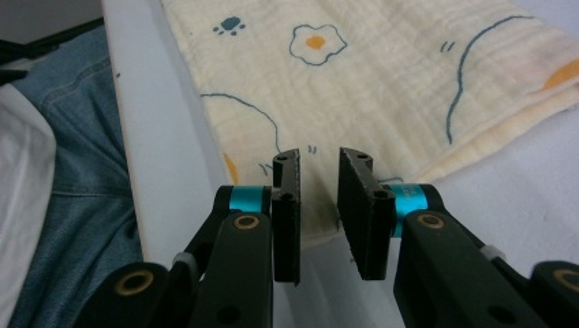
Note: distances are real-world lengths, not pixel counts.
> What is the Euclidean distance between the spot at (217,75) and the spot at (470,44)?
About 0.118 meters
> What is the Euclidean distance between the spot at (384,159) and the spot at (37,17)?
About 1.778 meters
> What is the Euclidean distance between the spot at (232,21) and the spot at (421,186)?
About 0.140 meters
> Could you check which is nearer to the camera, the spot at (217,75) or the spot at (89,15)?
The spot at (217,75)
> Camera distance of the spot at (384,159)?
About 0.101 meters
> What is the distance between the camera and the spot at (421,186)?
About 0.079 meters
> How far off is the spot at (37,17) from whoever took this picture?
About 1.302 meters
